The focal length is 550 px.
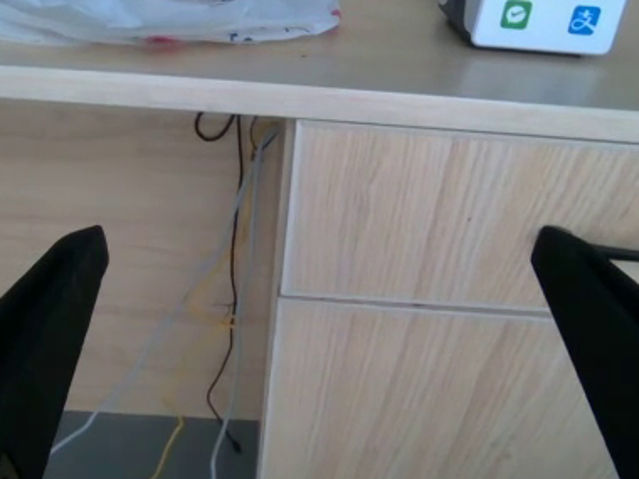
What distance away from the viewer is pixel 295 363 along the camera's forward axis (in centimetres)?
43.3

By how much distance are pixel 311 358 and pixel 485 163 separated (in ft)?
0.648

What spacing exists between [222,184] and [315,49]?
576 millimetres

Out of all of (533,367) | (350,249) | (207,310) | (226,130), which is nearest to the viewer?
(350,249)

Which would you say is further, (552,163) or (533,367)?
(533,367)

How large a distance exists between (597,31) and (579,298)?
1.116 ft

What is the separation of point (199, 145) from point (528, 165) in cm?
63.7

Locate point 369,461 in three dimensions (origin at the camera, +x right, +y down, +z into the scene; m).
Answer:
(0.045, 0.209, 0.504)

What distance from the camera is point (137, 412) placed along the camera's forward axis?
122.5 centimetres

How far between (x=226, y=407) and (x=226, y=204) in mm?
527

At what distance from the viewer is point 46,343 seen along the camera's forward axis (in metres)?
0.092

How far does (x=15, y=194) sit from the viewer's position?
924 millimetres

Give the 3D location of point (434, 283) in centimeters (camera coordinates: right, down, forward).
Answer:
(7.9, 3.2, 38.6)

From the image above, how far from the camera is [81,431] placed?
1.175m

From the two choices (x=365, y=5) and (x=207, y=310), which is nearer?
(x=365, y=5)

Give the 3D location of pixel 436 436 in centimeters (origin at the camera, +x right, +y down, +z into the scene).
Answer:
(10.2, 17.5, 48.0)

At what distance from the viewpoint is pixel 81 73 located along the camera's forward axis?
0.308m

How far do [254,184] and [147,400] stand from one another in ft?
2.083

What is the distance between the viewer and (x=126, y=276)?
102.4cm

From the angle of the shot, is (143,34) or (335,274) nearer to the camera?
(143,34)

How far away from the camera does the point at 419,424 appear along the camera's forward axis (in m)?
0.470

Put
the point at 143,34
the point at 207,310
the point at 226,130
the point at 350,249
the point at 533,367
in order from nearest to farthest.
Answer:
the point at 143,34
the point at 350,249
the point at 533,367
the point at 226,130
the point at 207,310

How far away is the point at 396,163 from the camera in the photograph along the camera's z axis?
1.112 feet
